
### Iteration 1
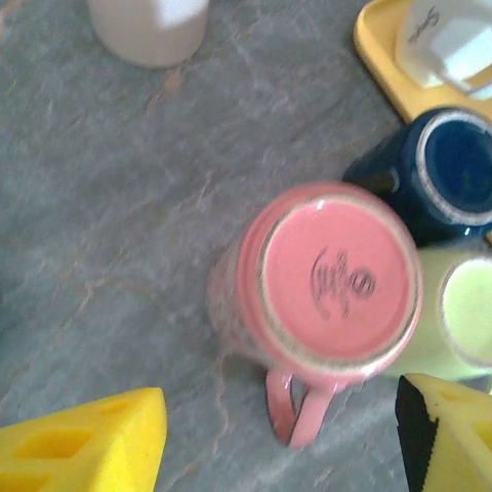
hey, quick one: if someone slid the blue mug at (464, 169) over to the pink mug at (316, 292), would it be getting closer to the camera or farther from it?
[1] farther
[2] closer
[2] closer

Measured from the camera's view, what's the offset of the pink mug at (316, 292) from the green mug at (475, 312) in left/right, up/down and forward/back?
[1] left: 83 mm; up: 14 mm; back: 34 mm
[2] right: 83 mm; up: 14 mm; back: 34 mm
[1] left: 83 mm; up: 14 mm; back: 34 mm

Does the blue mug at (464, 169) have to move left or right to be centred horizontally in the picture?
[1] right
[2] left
[2] left

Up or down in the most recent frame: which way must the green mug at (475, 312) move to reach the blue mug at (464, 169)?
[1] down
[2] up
[2] up


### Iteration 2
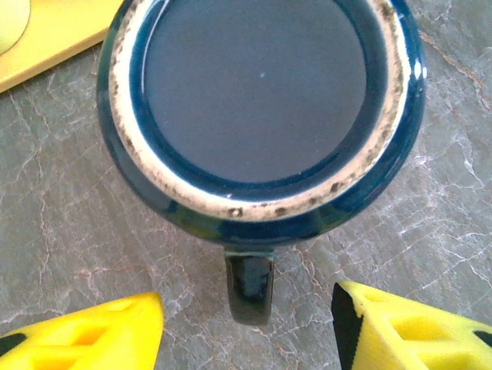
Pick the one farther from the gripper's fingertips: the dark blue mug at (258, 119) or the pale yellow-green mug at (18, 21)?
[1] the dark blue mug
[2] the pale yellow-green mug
[2] the pale yellow-green mug

